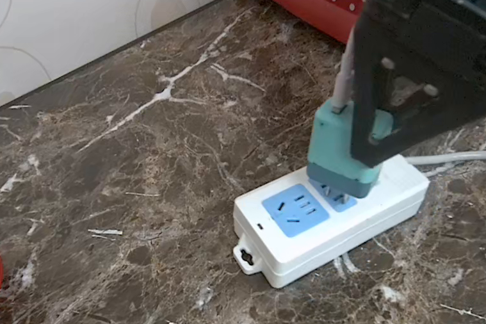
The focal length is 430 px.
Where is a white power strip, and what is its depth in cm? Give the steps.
Location: (296, 226)
Edges: (303, 168), (348, 250)
Size in pixels = sqrt((348 - 303)**2 + (250 - 168)**2) = 94 px
Physical size ~ 5.8 cm
Distance = focal length * physical size / size in pixels = 430 * 5.8 / 94 = 26.5 cm
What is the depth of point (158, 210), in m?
0.330
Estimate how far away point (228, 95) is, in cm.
41.8
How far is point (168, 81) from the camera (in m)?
0.439
